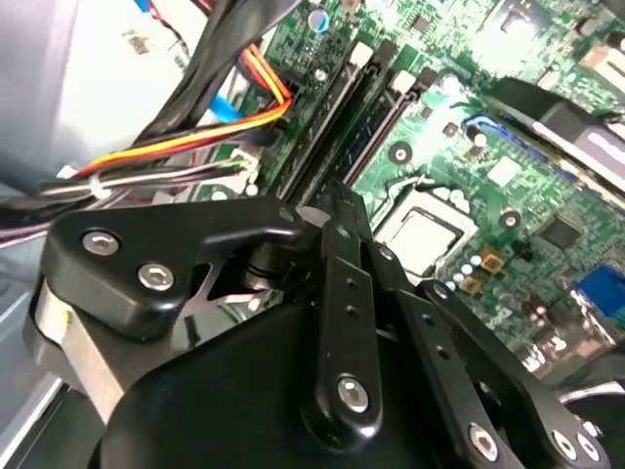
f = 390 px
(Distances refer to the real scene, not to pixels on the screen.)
**Question:** How far is pixel (271,381) from pixel (502,61)? Roughly is fine.
**Answer:** 17 cm

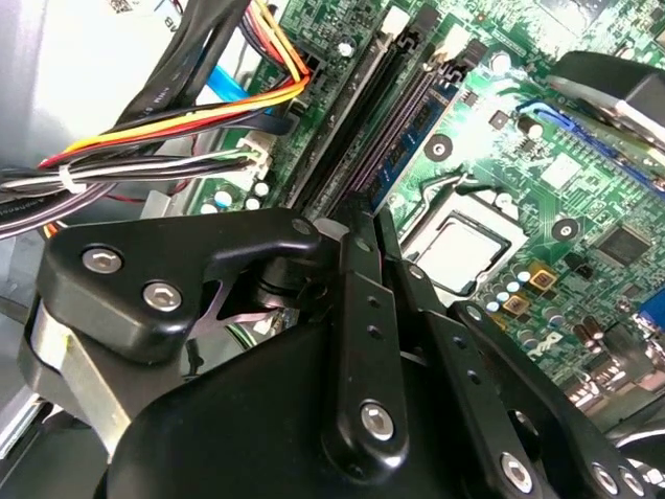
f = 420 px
**Question:** How far is pixel (143,229) from pixel (300,229)? Roughly is fine.
**Answer:** 4 cm

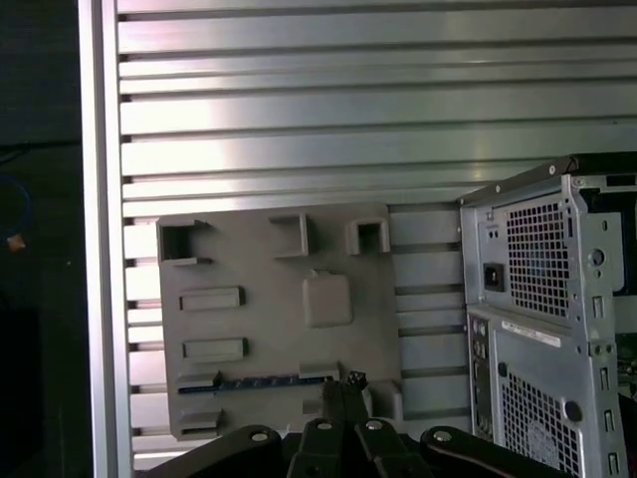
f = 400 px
**Question:** How far is pixel (48,302) from pixel (121,21)? Roughly is fine.
**Answer:** 107 cm

